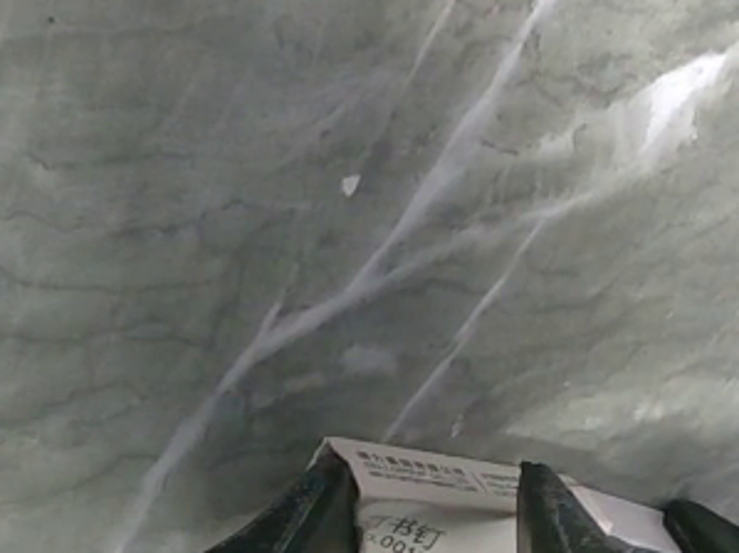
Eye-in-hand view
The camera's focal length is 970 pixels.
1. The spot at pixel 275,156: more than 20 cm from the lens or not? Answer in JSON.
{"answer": false}
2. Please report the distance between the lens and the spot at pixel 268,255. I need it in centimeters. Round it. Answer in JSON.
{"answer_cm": 13}
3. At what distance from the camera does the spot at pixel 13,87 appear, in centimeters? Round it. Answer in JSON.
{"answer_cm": 10}
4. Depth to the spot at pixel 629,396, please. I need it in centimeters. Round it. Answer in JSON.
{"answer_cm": 17}
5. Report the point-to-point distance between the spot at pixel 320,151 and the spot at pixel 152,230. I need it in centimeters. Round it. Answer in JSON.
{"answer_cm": 2}
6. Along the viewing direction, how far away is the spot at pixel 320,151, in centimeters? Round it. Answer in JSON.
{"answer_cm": 12}
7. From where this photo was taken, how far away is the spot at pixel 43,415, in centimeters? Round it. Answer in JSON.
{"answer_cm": 13}
